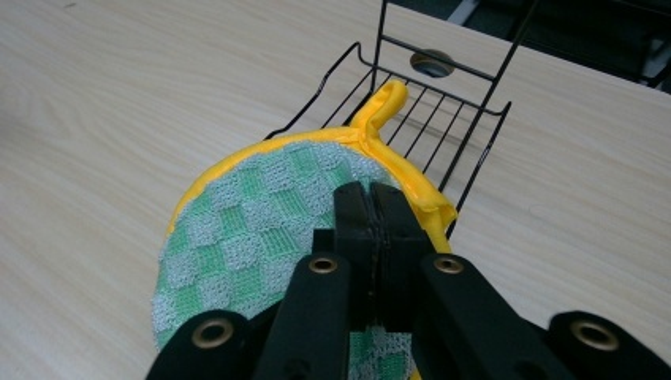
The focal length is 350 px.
Which of point column 140, row 87 and the cloth located at column 261, row 230 is at the front, depth-wise?

The cloth located at column 261, row 230 is nearer the lens.

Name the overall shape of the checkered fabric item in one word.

Round

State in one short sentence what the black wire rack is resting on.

The black wire rack is on a pale wood-grain table.

Please tell me the depth of point column 616, row 311 as seen from the camera.

The camera is 24.1 cm from point column 616, row 311.

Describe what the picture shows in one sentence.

A black gripper is held over a green and grey checkered pot holder with yellow trim, next to a black wire rack on a pale wood-grain table.

Tell me by how much point column 435, row 40 is farther from the camera than point column 106, row 249.

That's about 14.5 cm.

